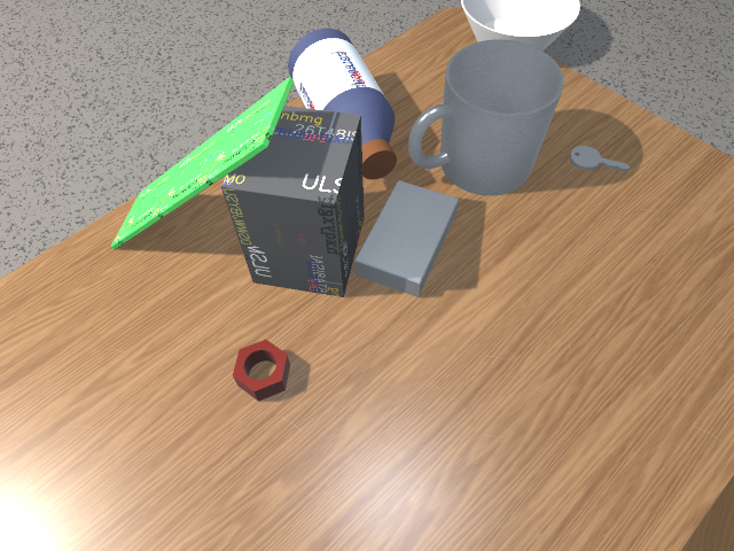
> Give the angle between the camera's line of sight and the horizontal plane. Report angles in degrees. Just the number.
57
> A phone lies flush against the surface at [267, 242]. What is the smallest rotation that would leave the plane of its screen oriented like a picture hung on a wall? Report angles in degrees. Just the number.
0
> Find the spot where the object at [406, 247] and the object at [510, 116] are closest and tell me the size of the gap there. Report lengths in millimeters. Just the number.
16
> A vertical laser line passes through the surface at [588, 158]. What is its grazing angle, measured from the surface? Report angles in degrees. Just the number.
90
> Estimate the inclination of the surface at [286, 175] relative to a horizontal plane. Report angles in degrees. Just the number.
0
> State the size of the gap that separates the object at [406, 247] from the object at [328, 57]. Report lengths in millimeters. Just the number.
10
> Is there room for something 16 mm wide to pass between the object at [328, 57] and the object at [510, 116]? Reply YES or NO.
NO
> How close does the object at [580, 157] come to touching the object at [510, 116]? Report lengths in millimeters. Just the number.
32
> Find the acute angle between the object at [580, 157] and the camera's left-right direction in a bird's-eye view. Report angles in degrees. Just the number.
12
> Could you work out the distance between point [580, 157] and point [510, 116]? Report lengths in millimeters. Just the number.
122
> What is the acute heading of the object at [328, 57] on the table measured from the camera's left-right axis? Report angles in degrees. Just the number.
69
